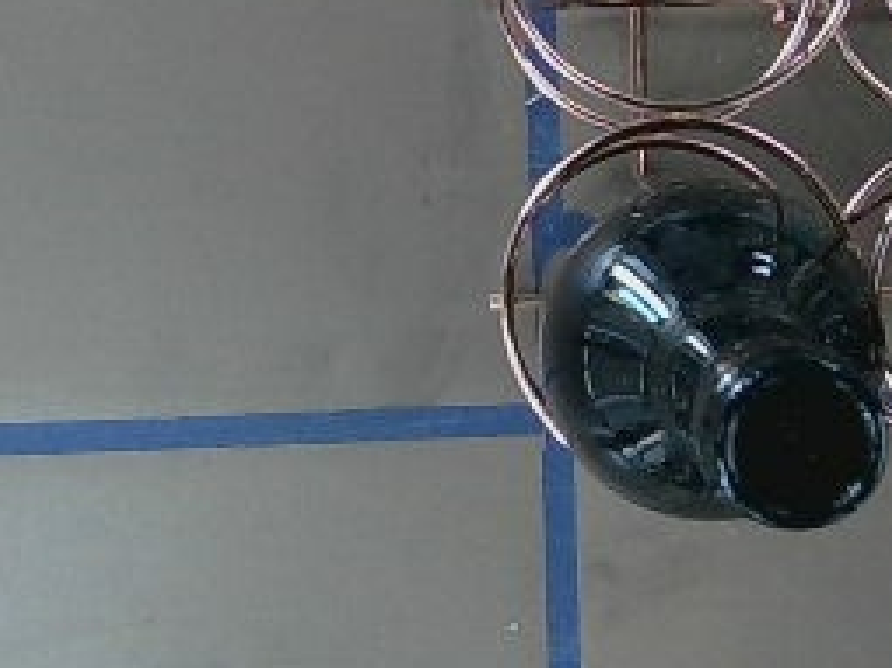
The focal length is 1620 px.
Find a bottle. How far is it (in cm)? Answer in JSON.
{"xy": [711, 316], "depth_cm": 29.9}
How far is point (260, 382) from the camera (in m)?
0.49
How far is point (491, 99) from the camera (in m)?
0.49
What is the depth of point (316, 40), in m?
0.49
